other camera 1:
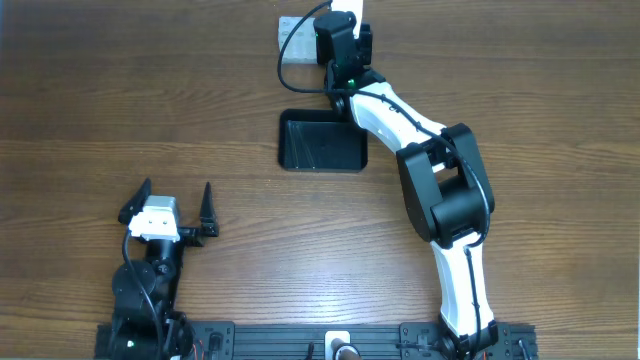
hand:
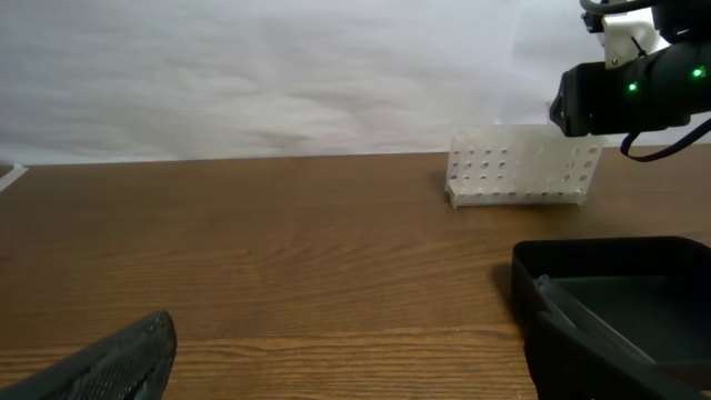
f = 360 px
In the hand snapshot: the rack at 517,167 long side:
0.187 meters
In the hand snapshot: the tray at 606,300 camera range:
0.334 meters
